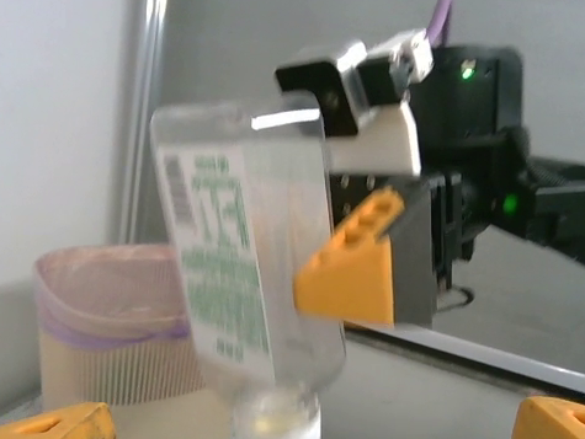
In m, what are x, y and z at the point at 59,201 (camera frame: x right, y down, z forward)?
(-0.399, -0.031, 0.840)

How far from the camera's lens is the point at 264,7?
85.3cm

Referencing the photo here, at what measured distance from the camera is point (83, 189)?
0.884 meters

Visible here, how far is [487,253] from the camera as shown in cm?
77.0

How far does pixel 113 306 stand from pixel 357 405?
1.621 ft

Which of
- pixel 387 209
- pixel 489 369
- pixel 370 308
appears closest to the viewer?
pixel 370 308

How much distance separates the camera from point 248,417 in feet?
0.676

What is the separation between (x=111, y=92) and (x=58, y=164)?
0.168 metres

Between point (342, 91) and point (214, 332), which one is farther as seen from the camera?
point (342, 91)

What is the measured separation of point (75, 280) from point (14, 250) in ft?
0.639

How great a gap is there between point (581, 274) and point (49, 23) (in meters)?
0.897

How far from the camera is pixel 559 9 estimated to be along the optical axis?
0.692 meters

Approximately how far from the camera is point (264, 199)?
0.563ft

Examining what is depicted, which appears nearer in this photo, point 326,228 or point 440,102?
point 326,228

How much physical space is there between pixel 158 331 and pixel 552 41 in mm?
667

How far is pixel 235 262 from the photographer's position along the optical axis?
0.591 ft

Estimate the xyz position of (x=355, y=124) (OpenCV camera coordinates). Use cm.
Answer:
(3.1, -4.6, 23.7)

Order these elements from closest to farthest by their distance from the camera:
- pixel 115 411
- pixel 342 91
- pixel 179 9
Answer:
pixel 342 91
pixel 115 411
pixel 179 9

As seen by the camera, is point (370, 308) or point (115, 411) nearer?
point (370, 308)

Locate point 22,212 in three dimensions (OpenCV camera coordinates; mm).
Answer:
(-428, -11, 777)

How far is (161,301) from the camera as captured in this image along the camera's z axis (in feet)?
2.430

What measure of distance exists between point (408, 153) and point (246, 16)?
71.6 cm

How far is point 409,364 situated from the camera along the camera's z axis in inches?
33.81
